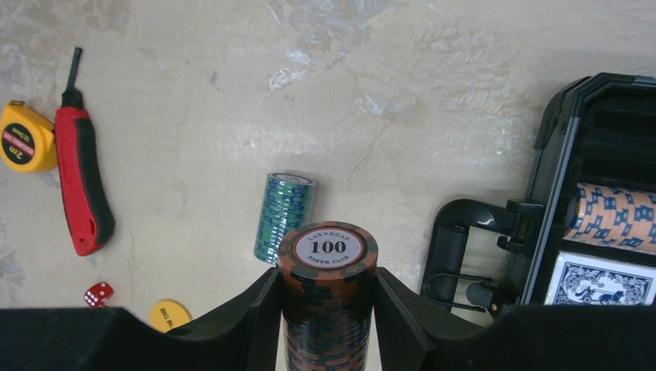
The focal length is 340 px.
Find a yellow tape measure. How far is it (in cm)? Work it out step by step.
Position in the image: (28, 154)
Edges: (28, 107), (28, 171)
Apparent size = 171 - 107 = 64 px
Physical size: about 6.2 cm
Depth = focal length * physical size / apparent size = 340 * 6.2 / 64 = 32.9 cm
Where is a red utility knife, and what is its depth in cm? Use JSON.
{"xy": [90, 218], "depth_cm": 31.8}
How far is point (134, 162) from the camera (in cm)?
32.2
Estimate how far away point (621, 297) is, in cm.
22.9
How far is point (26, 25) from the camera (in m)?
0.322
